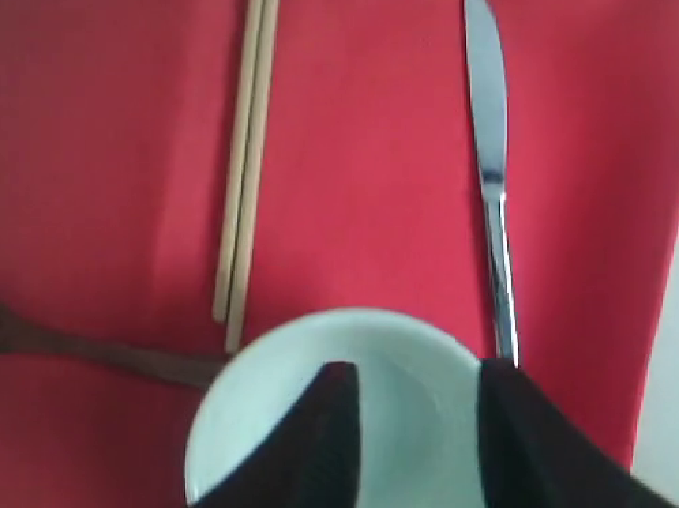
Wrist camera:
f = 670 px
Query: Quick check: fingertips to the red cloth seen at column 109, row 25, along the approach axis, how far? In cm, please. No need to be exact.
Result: Roughly 22 centimetres.
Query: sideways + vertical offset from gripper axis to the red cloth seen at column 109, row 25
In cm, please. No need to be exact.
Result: Move the gripper 14 centimetres left and 5 centimetres up.
